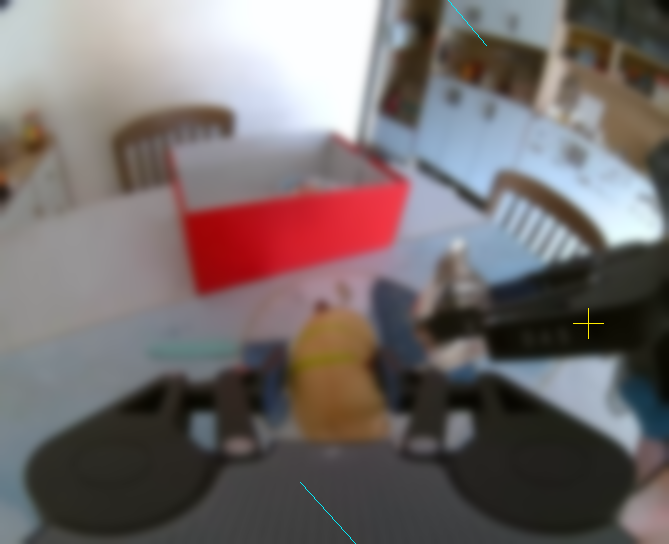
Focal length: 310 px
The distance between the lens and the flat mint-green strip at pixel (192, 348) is 277 mm.
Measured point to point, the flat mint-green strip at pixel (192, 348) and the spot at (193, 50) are 1042 mm apart.
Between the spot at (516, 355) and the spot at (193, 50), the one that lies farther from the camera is the spot at (193, 50).
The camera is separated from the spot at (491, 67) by 1904 mm.
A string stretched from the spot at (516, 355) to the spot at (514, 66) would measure 2720 mm.
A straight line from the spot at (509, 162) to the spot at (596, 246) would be 1432 mm long.
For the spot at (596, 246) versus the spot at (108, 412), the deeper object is the spot at (596, 246).
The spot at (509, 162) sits 1822 mm from the camera.
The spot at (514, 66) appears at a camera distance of 1723 mm.
